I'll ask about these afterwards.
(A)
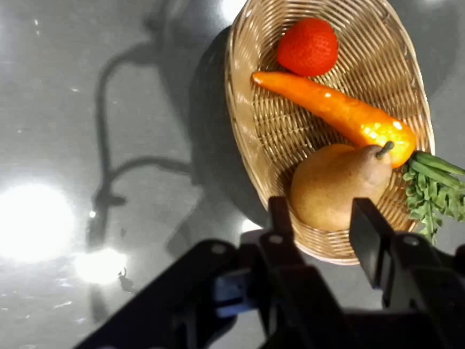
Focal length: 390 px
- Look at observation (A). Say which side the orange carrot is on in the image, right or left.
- Right.
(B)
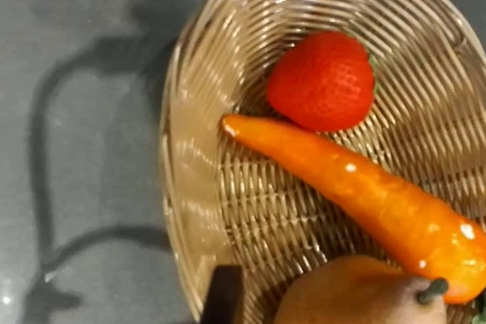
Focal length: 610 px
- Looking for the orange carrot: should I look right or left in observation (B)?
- Right.
